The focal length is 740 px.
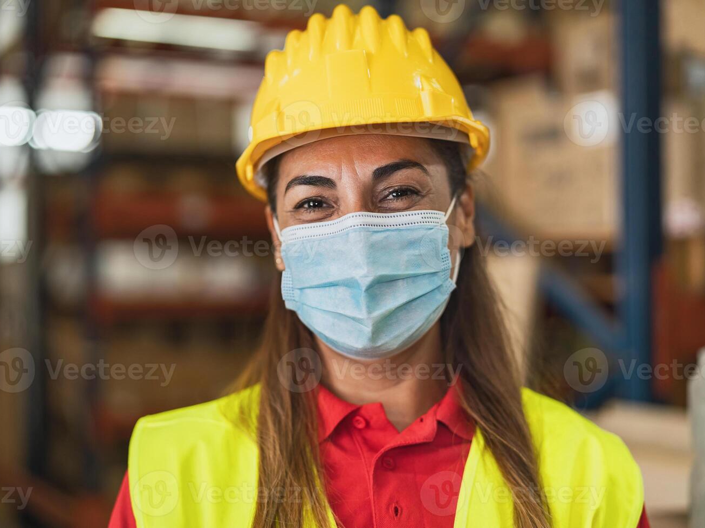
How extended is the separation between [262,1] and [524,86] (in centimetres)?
194

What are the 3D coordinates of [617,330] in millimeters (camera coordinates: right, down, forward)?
(1387, 346, 3917)

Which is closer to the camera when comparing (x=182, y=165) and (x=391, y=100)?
(x=391, y=100)

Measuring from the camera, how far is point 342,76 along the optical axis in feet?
5.67

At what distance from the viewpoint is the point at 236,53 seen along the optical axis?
5.46 metres

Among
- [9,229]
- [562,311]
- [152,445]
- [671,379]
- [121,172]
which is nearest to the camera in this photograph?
[152,445]

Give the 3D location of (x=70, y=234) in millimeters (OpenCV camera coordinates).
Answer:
(-2297, -244, 6003)

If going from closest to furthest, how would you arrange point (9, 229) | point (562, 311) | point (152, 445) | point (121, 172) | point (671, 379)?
point (152, 445) < point (671, 379) < point (562, 311) < point (121, 172) < point (9, 229)

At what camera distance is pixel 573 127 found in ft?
15.7

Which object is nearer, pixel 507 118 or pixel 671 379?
pixel 671 379

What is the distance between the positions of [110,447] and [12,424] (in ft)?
6.49

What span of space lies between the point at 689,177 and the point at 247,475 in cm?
349

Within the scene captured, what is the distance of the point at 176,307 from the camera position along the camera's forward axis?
549 cm

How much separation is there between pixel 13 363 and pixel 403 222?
5823mm

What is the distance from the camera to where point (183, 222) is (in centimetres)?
542

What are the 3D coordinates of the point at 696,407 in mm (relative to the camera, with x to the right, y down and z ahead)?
(948, 397, 2068)

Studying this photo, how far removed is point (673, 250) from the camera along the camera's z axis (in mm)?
4515

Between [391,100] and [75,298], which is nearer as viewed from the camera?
[391,100]

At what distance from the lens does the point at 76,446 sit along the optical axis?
551cm

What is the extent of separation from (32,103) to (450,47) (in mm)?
3206

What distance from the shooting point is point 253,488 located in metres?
1.64

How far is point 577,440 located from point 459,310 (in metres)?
0.46

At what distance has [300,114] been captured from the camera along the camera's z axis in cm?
172
